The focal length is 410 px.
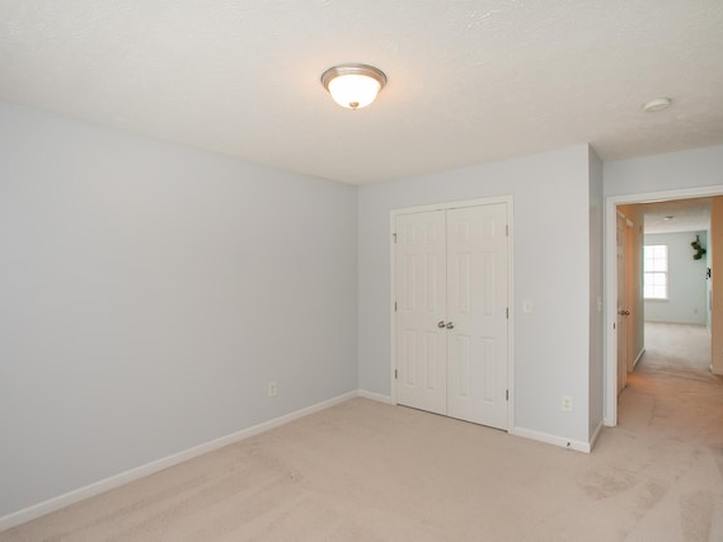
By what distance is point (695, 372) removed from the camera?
18.3 ft

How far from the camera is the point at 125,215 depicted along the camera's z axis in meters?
2.87

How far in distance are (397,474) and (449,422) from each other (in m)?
1.16

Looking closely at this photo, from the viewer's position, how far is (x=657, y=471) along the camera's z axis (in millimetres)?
2820

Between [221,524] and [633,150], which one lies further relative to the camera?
[633,150]

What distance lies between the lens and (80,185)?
8.78ft

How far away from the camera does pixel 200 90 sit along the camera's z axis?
2229mm

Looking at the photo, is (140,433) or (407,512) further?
(140,433)

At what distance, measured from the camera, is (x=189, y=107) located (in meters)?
2.46

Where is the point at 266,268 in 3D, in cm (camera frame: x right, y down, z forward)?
(-87, -2, 377)

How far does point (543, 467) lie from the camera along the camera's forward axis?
2926 mm

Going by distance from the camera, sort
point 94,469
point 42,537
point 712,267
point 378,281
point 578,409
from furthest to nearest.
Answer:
point 712,267 > point 378,281 > point 578,409 > point 94,469 > point 42,537

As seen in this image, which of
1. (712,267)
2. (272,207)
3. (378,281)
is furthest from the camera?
(712,267)

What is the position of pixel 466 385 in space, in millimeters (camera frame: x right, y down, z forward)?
(1010, 1092, 3892)

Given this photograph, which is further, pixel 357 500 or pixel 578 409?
pixel 578 409

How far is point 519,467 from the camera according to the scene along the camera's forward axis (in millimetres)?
2941

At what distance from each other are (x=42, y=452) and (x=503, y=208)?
3.76 meters

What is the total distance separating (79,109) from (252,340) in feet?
6.86

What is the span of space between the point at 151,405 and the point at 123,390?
240 mm

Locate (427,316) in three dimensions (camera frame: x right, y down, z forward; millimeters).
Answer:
(681, 469, 4190)

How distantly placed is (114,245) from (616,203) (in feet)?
13.5

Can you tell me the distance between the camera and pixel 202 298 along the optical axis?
3.30 metres

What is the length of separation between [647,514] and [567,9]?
267 centimetres
